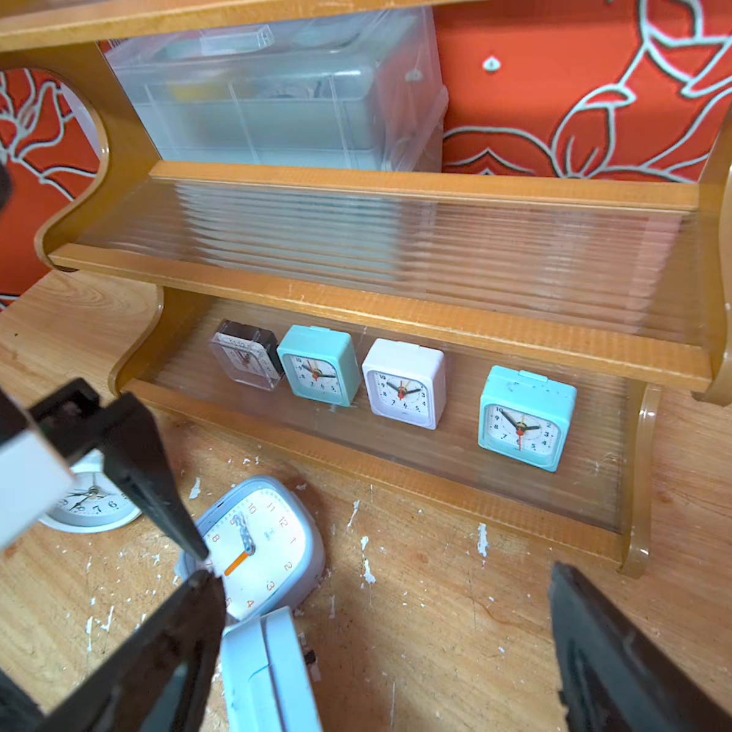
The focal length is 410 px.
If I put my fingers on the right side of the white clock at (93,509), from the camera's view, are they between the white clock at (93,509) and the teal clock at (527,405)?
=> yes
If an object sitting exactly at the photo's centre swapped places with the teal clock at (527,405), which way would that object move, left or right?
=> right
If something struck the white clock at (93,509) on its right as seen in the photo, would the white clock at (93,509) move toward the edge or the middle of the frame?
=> the edge
